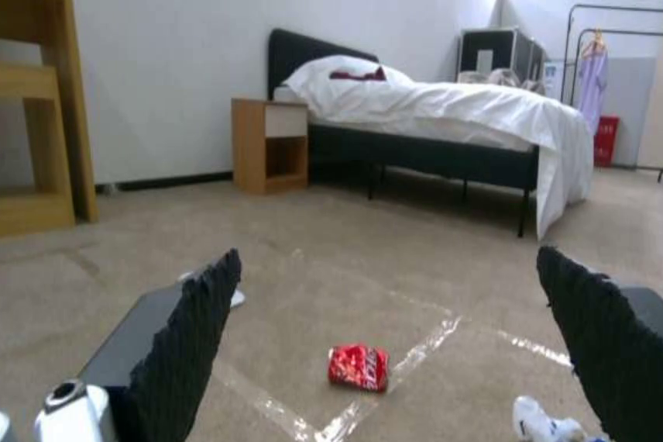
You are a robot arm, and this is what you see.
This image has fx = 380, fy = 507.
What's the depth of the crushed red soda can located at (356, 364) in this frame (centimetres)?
82.5 cm.
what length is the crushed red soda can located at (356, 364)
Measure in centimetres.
12.7 cm.
